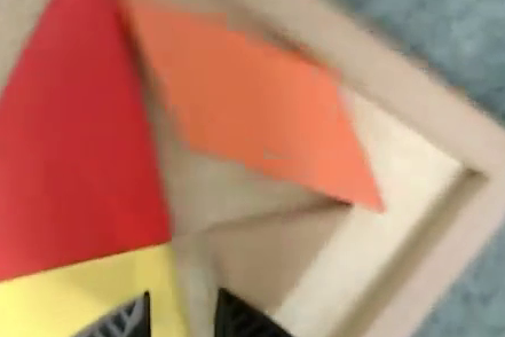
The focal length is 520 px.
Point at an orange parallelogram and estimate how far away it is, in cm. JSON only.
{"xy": [253, 118], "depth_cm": 10.2}
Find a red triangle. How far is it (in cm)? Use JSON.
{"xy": [58, 175], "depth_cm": 10.5}
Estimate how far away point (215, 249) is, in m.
0.12
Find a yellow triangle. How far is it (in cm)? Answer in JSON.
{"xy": [58, 330], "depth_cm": 11.9}
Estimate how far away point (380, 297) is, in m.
0.12
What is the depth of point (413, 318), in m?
0.12
